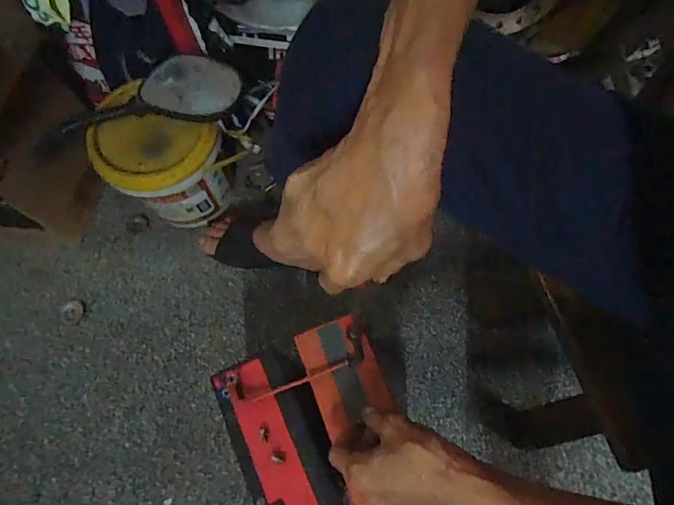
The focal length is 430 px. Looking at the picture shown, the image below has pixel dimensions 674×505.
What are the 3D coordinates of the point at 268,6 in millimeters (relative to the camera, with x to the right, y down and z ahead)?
(-78, -284, 494)

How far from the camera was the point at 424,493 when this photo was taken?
31.9 cm

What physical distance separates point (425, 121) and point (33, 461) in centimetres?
67.8

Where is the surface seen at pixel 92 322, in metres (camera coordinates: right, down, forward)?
(-0.372, 0.107, 0.652)

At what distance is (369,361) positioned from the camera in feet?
1.485

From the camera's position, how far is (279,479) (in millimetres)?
408

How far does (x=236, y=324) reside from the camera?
0.641 meters

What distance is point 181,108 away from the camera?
55.4 cm

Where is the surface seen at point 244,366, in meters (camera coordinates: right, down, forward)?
(-0.097, 0.120, 0.449)

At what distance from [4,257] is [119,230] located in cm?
18.1

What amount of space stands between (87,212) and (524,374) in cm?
71.7

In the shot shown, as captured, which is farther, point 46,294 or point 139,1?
point 46,294

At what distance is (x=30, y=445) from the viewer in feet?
1.920

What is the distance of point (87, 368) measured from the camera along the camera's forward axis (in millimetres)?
623

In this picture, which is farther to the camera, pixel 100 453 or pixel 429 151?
pixel 100 453

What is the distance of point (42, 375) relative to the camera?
622mm

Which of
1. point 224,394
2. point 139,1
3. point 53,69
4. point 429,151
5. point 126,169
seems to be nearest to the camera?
point 429,151

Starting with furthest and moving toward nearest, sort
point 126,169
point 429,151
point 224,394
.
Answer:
1. point 126,169
2. point 224,394
3. point 429,151

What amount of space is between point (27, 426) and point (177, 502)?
0.791ft

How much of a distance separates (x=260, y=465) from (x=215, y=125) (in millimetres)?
411

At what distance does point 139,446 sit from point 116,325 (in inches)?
7.02

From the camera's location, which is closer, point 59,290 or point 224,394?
point 224,394

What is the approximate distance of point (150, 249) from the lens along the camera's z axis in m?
0.693
